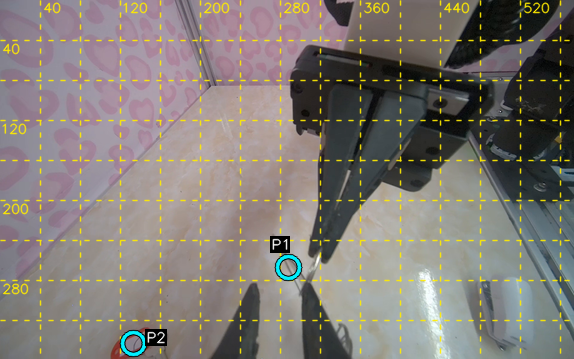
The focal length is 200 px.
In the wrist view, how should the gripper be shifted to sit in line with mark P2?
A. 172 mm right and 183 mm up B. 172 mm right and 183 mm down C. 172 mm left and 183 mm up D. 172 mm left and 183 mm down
D. 172 mm left and 183 mm down
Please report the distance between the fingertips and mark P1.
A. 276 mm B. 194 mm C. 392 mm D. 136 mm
B. 194 mm
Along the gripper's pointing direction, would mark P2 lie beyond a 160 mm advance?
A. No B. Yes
A. No
